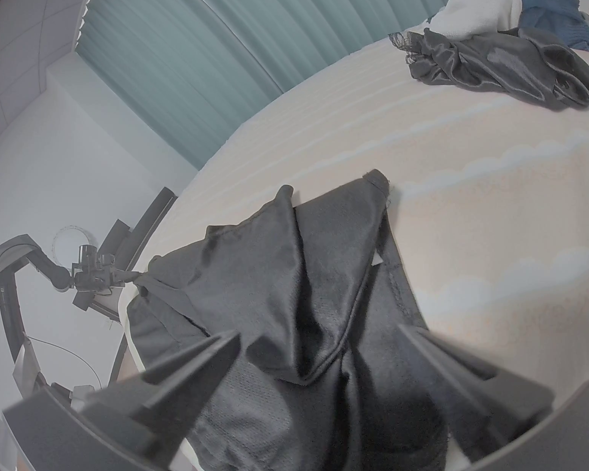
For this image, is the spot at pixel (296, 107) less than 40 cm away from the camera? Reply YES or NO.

NO

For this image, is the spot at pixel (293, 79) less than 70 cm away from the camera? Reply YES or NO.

NO

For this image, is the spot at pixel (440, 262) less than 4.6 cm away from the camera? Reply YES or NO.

NO

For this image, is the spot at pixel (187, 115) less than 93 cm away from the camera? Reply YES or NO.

NO

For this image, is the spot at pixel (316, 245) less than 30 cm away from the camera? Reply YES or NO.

YES

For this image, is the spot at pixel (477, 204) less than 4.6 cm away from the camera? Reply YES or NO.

NO

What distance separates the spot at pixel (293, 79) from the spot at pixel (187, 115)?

119.8 cm

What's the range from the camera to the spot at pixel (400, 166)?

13.7 cm

